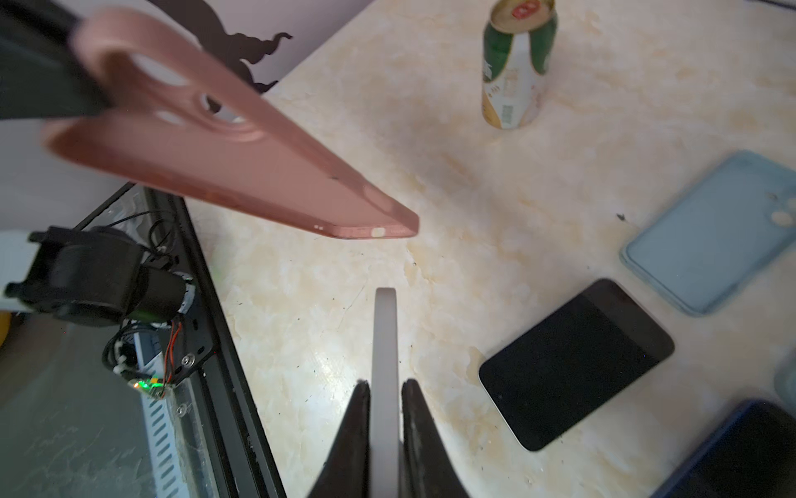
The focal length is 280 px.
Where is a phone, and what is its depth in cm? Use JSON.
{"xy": [548, 379], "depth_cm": 23.5}
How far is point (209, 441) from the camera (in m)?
0.308
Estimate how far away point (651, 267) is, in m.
0.247
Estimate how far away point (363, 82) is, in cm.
45.0
